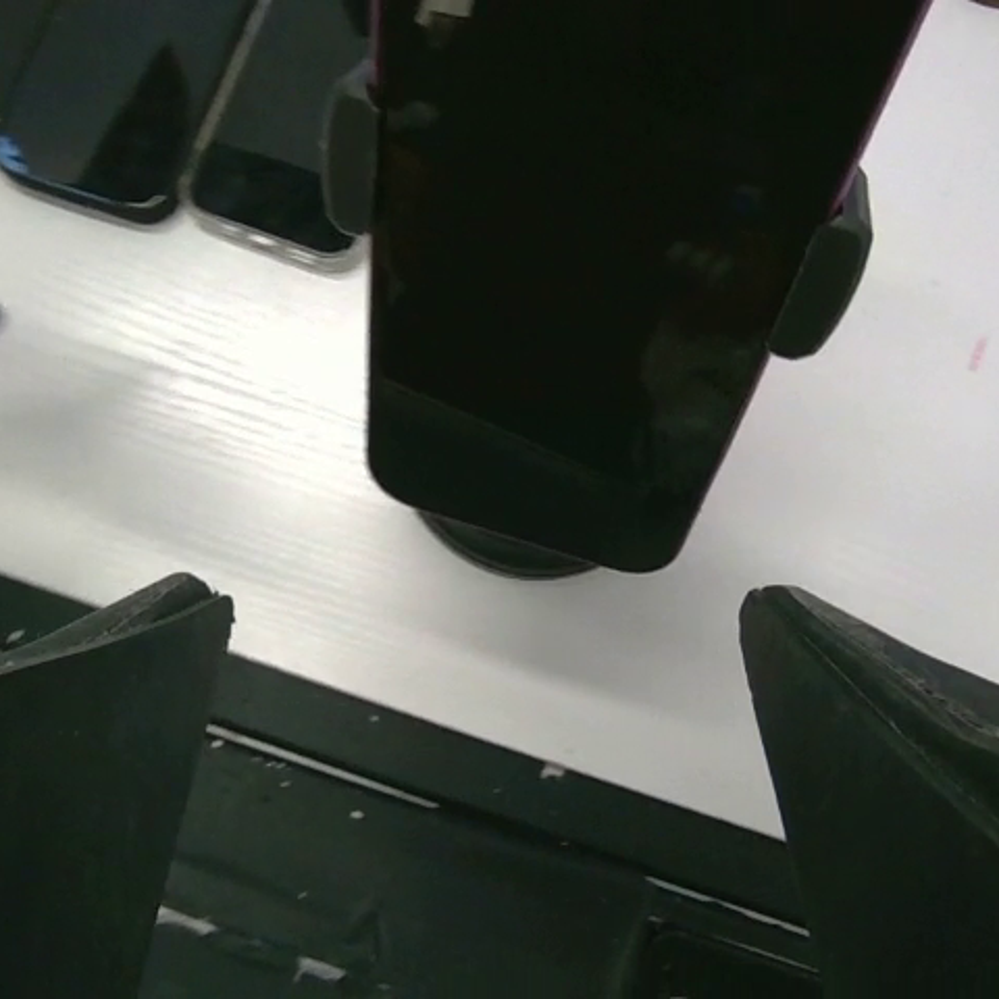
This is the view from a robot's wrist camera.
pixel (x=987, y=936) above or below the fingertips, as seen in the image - below
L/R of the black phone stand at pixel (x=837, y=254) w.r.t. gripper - right
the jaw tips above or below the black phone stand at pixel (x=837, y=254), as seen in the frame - below
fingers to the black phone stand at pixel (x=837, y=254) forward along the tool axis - 35 mm
